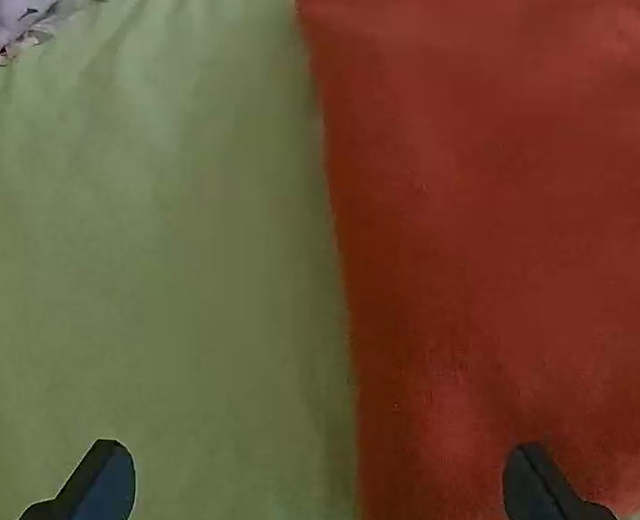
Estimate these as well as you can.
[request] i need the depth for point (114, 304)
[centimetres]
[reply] 20.7
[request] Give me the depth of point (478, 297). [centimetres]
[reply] 16.5
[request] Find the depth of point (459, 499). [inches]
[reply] 5.3
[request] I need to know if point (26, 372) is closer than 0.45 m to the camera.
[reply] yes
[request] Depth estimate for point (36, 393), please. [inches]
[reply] 7.2
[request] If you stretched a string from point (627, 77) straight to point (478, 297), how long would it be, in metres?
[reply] 0.151
